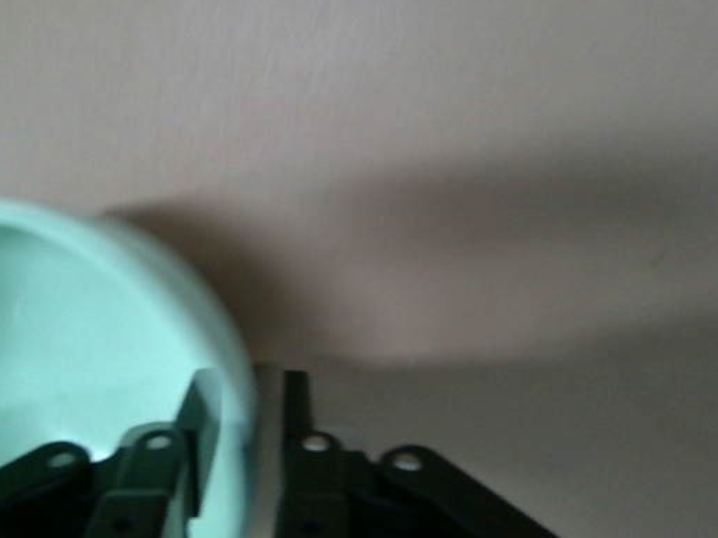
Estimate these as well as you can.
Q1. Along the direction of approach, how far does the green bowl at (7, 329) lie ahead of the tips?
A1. 1.6 inches

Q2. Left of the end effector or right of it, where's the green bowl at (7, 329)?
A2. Left

